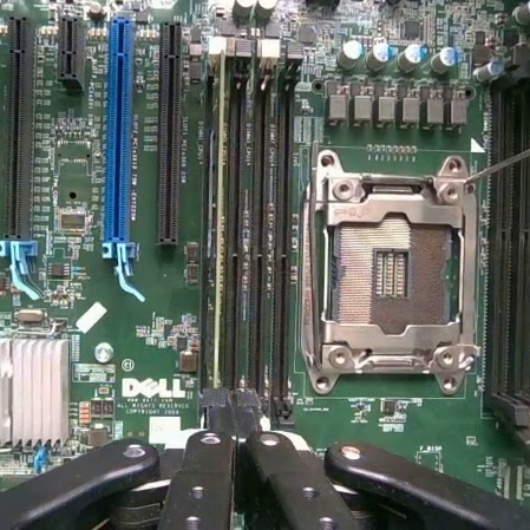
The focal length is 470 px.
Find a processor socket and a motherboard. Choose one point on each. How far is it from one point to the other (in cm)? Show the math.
Processor socket: at (388, 240), depth ≈ 19.7 cm
Motherboard: at (196, 187), depth ≈ 19.7 cm
Offset across the image ≈ 8.5 cm
Depth offset = 19.7 − 19.7 = 0.0 cm
Straight-line distance = √(offset across the image² + depth offset²) = √(8.5² + 0.0²) = 8.5 cm
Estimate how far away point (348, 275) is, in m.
0.20
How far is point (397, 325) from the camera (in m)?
0.20
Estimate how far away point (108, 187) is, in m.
0.19
